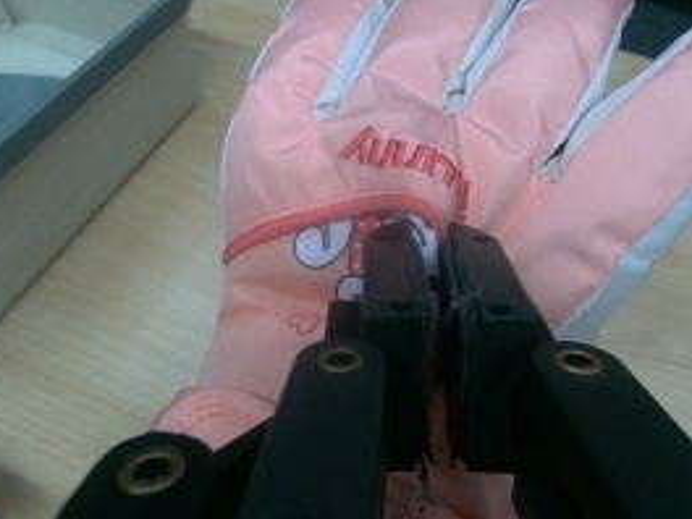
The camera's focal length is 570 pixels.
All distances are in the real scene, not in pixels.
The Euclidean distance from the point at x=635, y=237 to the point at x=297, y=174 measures 81 mm.
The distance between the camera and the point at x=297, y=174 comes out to 144 mm.
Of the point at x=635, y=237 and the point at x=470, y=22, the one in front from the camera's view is the point at x=635, y=237.
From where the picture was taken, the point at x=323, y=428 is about 61 mm away.
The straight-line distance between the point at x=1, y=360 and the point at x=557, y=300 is 268 mm.
